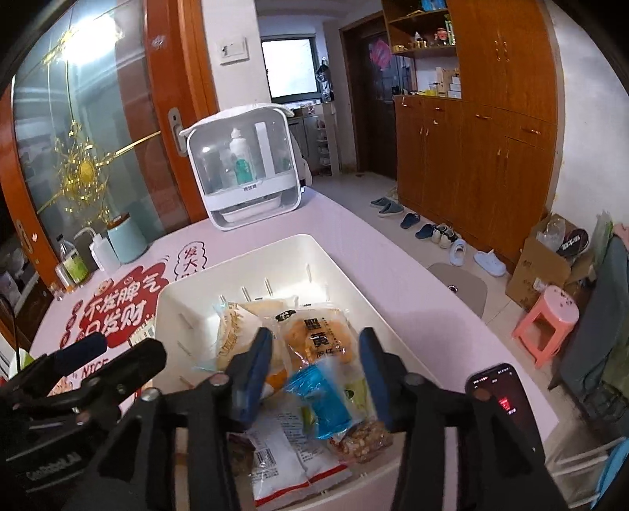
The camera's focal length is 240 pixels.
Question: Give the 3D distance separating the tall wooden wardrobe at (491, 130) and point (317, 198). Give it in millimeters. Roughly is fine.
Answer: Roughly 1310 millimeters.

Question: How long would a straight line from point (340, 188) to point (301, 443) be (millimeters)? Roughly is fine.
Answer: Roughly 2770 millimeters in a straight line.

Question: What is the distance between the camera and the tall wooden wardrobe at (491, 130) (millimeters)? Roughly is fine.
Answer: Estimated at 991 millimeters.

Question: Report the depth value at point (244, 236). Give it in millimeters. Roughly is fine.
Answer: It's about 570 millimeters away.

